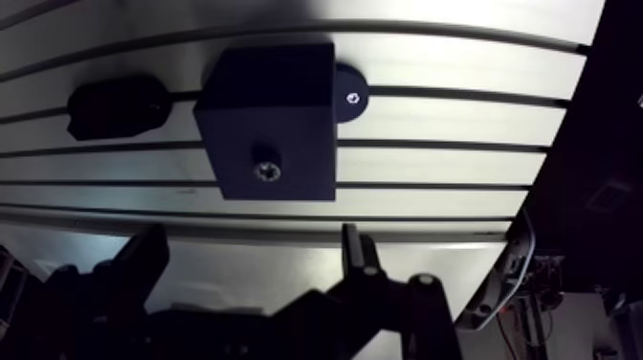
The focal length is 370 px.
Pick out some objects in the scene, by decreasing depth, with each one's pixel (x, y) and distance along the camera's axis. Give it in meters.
- black plastic part: [132, 106], 0.253 m
- black plastic part: [350, 89], 0.238 m
- dark blue box: [264, 116], 0.186 m

